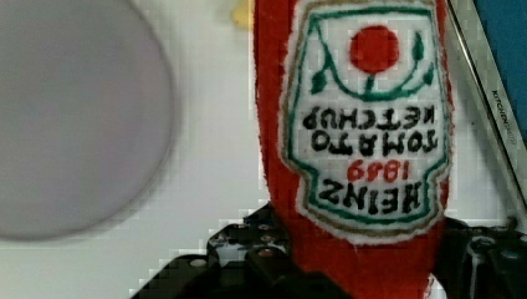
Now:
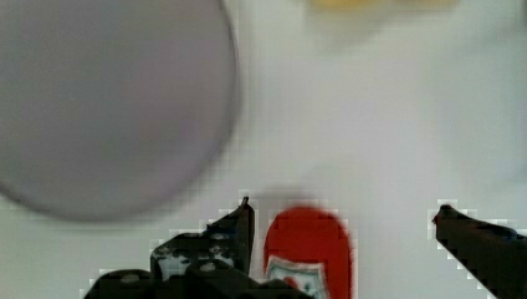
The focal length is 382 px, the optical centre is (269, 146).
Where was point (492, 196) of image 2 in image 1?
out of view
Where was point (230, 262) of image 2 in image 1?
on the gripper
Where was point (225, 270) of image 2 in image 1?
on the gripper
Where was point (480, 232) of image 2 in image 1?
on the gripper
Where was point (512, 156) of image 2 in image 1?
out of view
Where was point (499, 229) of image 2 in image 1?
on the gripper
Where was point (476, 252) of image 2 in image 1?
on the gripper
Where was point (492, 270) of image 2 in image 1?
on the gripper
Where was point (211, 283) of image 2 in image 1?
on the gripper
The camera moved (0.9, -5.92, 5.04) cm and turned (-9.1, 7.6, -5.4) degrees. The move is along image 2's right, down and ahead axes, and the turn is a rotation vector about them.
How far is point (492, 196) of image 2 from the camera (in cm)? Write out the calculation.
Same point in image 1: out of view, so can't triangulate
Depth ≈ 30.9 cm
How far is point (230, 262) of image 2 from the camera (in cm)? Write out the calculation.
Same point in image 1: it moves with the camera, so can't triangulate
Depth ≈ 10.8 cm
